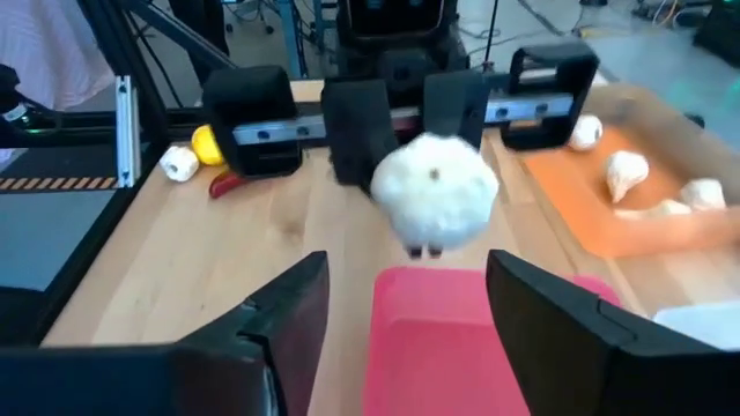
**in camera coordinates (x right, y down, z forward), what is the position of the metal bracket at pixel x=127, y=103? use centimeters.**
(-33.4, -14.2, 51.7)

**Along the camera axes (x right, y down, z forward), how far is the white garlic bulb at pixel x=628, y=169 from the camera in each direction? Give signed values in centimeters.**
(30.2, -4.3, 43.5)

**What is the position of the yellow lemon in centimeters, measured from the camera along the axes x right, y down, z forward?**
(-22.5, -7.4, 51.3)

